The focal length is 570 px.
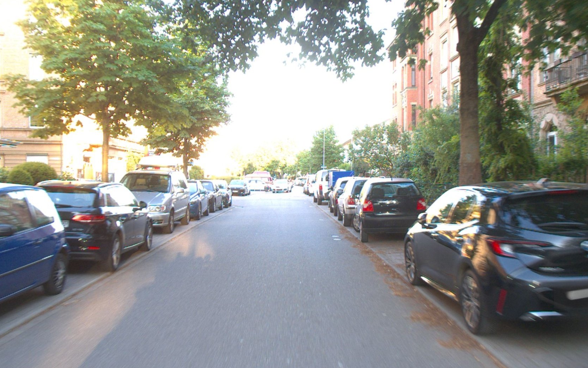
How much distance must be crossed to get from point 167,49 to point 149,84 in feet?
3.72

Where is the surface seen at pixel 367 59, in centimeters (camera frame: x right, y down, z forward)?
(169, -274, 1315)

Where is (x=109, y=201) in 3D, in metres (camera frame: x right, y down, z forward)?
(-3.18, 0.28, 9.90)

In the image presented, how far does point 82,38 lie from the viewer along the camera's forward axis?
1513 cm

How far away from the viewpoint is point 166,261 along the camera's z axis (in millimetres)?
10813

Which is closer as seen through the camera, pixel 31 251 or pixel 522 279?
pixel 522 279

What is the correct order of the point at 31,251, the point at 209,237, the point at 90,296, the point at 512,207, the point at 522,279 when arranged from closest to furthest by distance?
the point at 522,279 → the point at 512,207 → the point at 31,251 → the point at 90,296 → the point at 209,237

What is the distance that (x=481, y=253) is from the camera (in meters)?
5.57

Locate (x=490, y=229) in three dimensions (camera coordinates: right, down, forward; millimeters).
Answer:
(1847, 407, 5365)

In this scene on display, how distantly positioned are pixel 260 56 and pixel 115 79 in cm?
426

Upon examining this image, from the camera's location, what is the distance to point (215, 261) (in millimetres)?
10644

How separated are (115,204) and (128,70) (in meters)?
7.07

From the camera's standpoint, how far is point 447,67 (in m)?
40.7

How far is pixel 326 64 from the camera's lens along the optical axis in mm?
12796

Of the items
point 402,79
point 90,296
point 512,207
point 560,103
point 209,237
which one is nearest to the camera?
point 512,207

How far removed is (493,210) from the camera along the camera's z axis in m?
5.44

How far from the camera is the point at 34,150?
1754 inches

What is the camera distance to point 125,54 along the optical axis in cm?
1933

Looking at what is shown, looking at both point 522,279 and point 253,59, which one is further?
point 253,59

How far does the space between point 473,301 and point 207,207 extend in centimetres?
1797

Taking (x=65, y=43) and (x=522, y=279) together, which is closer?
(x=522, y=279)

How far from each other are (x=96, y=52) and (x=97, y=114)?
13.2ft

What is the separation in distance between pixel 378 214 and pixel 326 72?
3.61 metres
